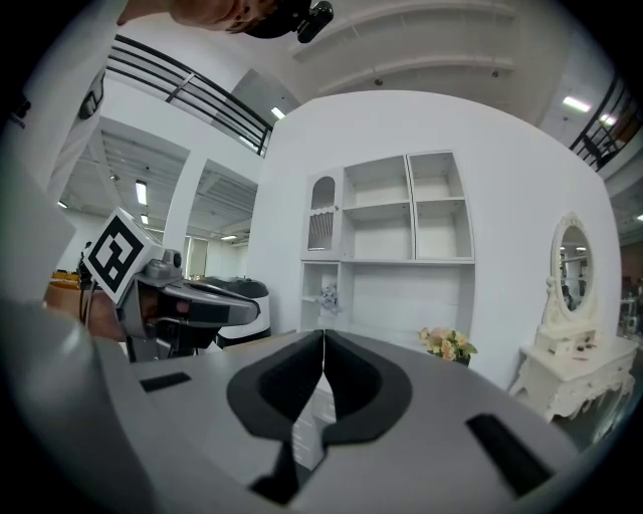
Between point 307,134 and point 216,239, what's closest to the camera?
Point 307,134
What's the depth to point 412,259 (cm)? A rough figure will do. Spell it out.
Sixty-nine centimetres
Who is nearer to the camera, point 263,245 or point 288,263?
Point 288,263
